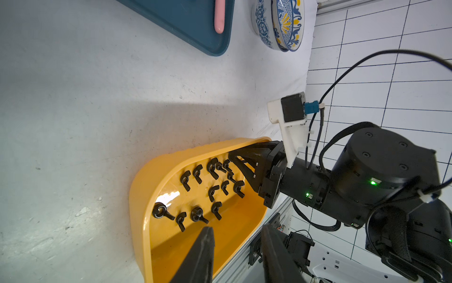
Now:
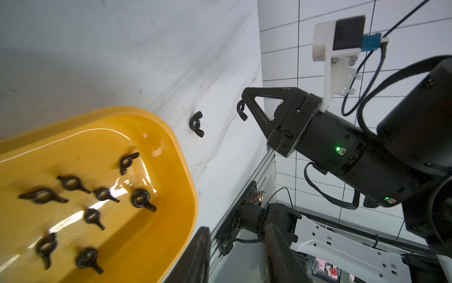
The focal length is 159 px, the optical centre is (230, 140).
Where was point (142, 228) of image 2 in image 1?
[231, 206]
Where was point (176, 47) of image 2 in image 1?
[264, 110]
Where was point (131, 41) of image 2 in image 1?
[252, 105]
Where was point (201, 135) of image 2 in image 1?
hidden
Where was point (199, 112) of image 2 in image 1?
hidden
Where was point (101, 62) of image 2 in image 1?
[241, 113]
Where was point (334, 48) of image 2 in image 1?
moved
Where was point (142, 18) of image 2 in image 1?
[258, 96]
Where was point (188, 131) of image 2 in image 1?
hidden
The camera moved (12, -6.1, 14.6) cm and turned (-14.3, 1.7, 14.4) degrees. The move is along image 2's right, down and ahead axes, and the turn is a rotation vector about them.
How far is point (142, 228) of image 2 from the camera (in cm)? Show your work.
In image 1: (231, 206)
Lens distortion: small, but non-square pixels can throw off triangulation
Depth ≈ 19.3 cm
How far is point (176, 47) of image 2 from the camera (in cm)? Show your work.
In image 1: (264, 110)
Lens distortion: small, but non-square pixels can throw off triangulation
Depth ≈ 22.7 cm
